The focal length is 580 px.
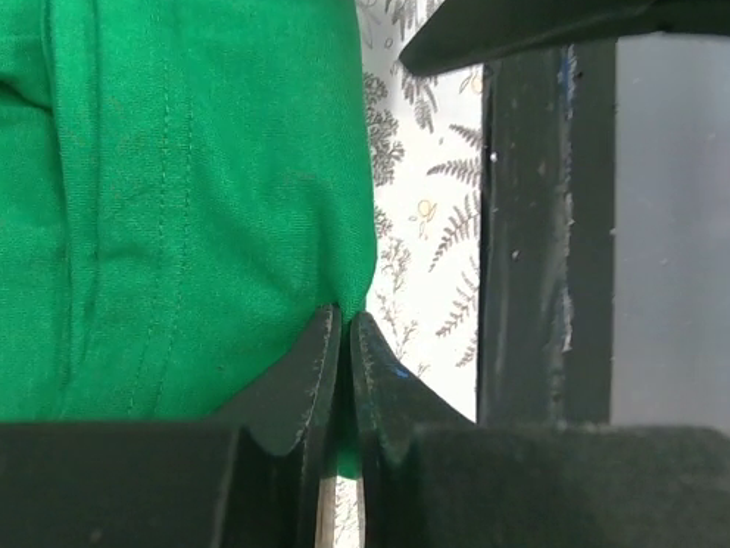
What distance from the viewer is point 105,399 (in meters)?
0.152

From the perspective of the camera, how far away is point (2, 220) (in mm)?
144

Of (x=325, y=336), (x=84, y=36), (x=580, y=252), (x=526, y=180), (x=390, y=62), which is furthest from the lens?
(x=580, y=252)

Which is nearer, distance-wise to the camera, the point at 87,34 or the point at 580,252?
the point at 87,34

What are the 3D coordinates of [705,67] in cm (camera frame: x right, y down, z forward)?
(27.7, -16.8, 46.6)

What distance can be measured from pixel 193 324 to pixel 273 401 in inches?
2.81

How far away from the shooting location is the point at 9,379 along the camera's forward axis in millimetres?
146

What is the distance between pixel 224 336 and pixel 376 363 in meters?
0.061

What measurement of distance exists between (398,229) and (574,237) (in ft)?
0.451

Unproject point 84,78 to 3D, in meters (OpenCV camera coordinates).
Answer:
(-0.071, -0.050, 0.142)

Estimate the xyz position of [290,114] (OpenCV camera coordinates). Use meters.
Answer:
(-0.020, -0.044, 0.156)

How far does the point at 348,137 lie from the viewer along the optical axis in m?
0.157

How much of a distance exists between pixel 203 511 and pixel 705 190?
514 millimetres

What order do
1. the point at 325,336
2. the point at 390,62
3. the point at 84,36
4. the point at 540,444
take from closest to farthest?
the point at 540,444 < the point at 325,336 < the point at 84,36 < the point at 390,62

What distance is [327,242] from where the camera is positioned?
0.149m

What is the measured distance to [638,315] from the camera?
0.382 m

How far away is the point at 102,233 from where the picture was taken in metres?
0.145

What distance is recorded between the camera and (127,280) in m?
0.149

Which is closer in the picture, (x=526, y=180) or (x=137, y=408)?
(x=137, y=408)

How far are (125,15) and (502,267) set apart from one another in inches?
8.10

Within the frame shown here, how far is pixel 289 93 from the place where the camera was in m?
0.157

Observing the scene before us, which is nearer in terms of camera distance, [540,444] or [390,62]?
[540,444]

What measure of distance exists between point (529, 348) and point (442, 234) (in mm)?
86
